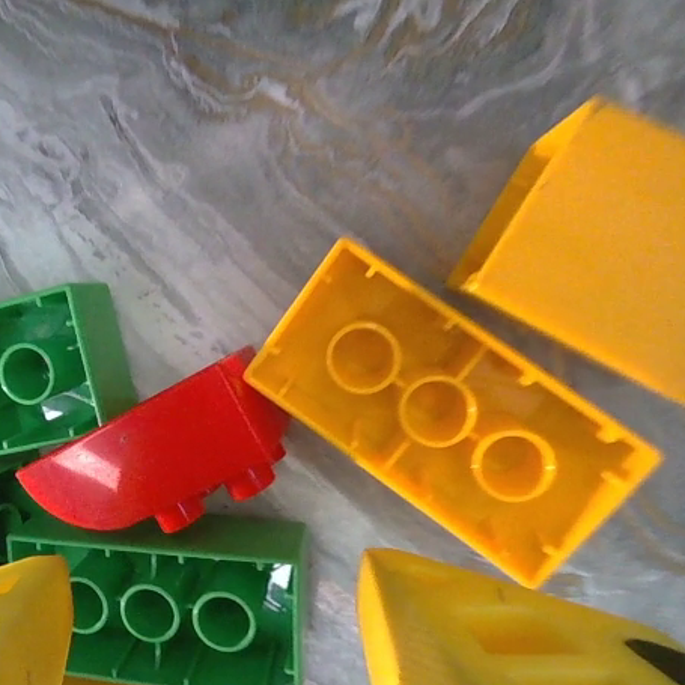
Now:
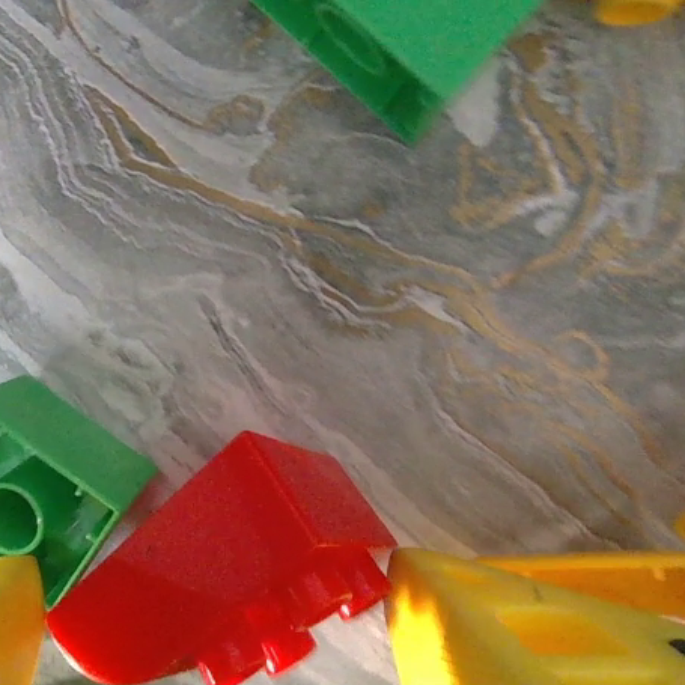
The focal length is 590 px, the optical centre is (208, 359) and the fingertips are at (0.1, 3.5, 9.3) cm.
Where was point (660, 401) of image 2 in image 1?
[451, 162]
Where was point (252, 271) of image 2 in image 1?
[141, 72]
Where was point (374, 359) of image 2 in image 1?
[233, 139]
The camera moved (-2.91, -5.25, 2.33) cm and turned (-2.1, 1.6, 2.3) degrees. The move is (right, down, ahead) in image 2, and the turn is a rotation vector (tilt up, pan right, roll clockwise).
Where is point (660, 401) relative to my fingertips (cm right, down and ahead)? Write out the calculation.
Same point in image 1: (451, 162)
Lens distortion: small
With the camera's turn undone = (451, 162) rotated by (2.1, -1.6, -2.3) degrees = (427, 131)
Parallax in y = 131 - 401 = -270 px
Pixels from centre = 131 - 359 = -228 px
Depth = (focal length * move down - pixels from centre * move ahead) / parallax = (590 * (-5.25) - (-228) * 2.33) / (-270) = (-3097.5 - (-531.24)) / (-270) = -2566.26 / (-270) = 9.5 cm
Right of the camera = (x - centre x) * depth / focal length = (660 - 208) * 9.5 / 590 = 7.3 cm
Down from the camera = (y - centre y) * depth / focal length = (401 - 359) * 9.5 / 590 = 0.7 cm
Offset = (right, down, depth) - fingertips = (7.3, 0.7, 9.5) - (0.1, 3.5, 9.3) = (7.2, -2.8, 0.2) cm
Between the fingers? no
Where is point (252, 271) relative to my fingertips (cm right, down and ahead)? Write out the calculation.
Same point in image 1: (141, 72)
Lens distortion: small
With the camera's turn undone = (141, 72) rotated by (2.1, -1.6, -2.3) degrees = (111, 47)
Parallax in y = 47 - 271 = -224 px
Pixels from centre = 47 - 359 = -312 px
Depth = (focal length * move down - pixels from centre * move ahead) / parallax = (590 * (-5.25) - (-312) * 2.33) / (-224) = (-3097.5 - (-726.96)) / (-224) = -2370.54 / (-224) = 10.6 cm
Right of the camera = (x - centre x) * depth / focal length = (252 - 208) * 10.6 / 590 = 0.8 cm
Down from the camera = (y - centre y) * depth / focal length = (271 - 359) * 10.6 / 590 = -1.6 cm
Offset = (right, down, depth) - fingertips = (0.8, -1.6, 10.6) - (0.1, 3.5, 9.3) = (0.7, -5.1, 1.3) cm
Between the fingers? no
